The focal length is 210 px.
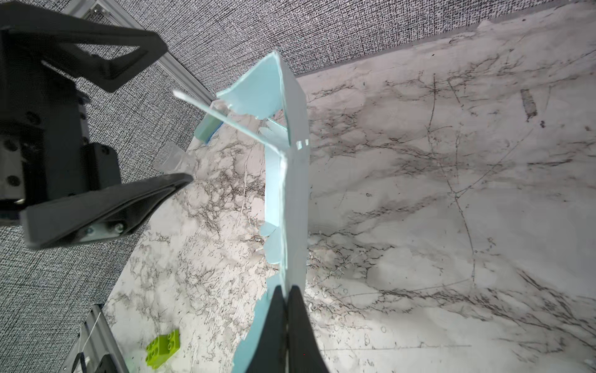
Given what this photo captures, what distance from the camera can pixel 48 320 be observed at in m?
0.56

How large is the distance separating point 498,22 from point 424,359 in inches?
17.45

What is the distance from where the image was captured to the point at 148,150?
2.336ft

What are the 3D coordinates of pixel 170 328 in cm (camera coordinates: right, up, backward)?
(-23.2, -27.5, -41.0)

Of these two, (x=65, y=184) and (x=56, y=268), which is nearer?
(x=65, y=184)

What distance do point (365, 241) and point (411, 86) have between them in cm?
25.2

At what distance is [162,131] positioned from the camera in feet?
2.44

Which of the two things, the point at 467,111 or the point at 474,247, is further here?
the point at 467,111

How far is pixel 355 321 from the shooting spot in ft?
0.82

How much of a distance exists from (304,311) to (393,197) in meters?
0.25

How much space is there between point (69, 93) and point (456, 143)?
405 millimetres

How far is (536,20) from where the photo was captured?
11.03 inches

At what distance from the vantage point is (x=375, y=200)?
29.7cm

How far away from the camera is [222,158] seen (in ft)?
1.89

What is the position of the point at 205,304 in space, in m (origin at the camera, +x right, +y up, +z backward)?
(-0.154, -0.218, -0.387)

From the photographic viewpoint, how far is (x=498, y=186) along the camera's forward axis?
229 millimetres

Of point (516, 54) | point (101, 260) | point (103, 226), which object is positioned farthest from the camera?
point (101, 260)
